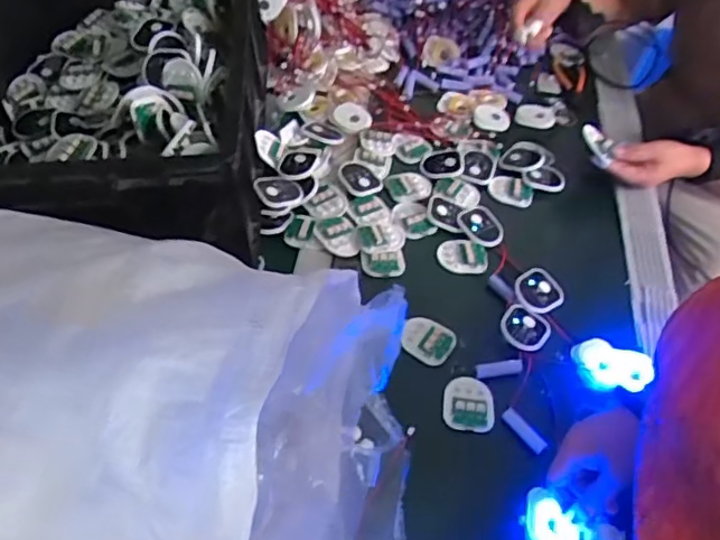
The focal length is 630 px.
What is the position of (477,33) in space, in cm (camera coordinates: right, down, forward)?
(19.7, -39.7, 105.6)

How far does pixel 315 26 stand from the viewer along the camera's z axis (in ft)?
3.184

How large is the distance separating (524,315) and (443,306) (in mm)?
90

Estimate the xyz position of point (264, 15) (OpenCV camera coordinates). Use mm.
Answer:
(-143, -384, 956)

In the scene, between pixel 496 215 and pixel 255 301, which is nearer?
pixel 255 301

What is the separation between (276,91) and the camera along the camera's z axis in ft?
3.107

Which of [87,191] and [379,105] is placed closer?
[87,191]

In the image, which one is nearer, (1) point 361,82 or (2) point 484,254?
(2) point 484,254

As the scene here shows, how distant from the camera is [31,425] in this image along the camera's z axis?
1.273 feet

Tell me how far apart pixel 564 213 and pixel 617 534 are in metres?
0.465

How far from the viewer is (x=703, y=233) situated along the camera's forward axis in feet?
3.251

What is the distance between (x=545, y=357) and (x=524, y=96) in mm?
502

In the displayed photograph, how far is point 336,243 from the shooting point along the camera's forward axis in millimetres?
751

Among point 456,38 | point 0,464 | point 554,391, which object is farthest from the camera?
point 456,38

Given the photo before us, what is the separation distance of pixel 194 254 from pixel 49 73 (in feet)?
1.637

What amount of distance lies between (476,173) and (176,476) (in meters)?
0.613

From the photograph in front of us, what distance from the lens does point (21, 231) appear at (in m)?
0.509

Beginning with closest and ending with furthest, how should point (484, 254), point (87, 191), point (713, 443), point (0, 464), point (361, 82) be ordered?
point (713, 443) → point (0, 464) → point (87, 191) → point (484, 254) → point (361, 82)

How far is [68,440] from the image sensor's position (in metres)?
0.384

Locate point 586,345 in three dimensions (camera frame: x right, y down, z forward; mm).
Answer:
(247, 82, 683)

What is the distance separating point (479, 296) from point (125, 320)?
441 mm

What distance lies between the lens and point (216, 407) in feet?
1.259

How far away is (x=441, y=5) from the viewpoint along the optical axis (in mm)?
1061
